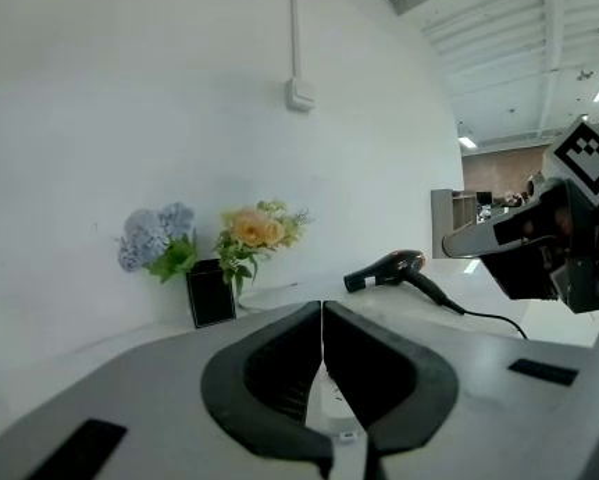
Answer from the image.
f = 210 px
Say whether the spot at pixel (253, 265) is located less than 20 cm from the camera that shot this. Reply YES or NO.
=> NO
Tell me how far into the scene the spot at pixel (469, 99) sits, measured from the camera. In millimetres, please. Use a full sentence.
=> The spot at pixel (469, 99) sits 2182 mm from the camera.
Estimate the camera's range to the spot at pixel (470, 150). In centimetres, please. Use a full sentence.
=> The distance between the lens and the spot at pixel (470, 150) is 392.1 cm.
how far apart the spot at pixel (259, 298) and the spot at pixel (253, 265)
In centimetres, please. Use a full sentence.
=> The real-world distance between the spot at pixel (259, 298) and the spot at pixel (253, 265) is approximately 19.1 cm.
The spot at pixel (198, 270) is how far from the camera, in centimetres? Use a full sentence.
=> The estimated depth of the spot at pixel (198, 270) from the camera is 42.4 cm.
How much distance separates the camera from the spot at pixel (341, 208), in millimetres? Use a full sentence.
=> The spot at pixel (341, 208) appears at a camera distance of 739 mm.
